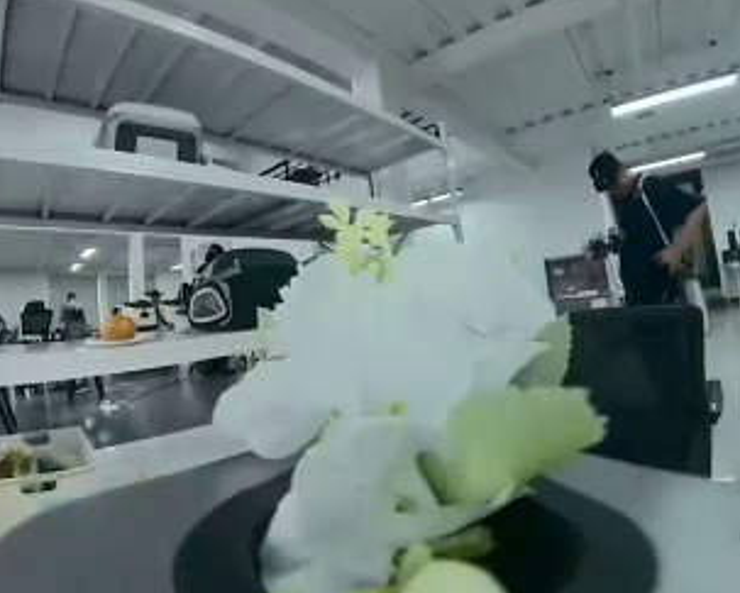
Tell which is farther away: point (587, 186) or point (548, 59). Point (587, 186).
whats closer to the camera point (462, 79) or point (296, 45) Point (296, 45).
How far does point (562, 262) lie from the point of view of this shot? 5.06 metres.
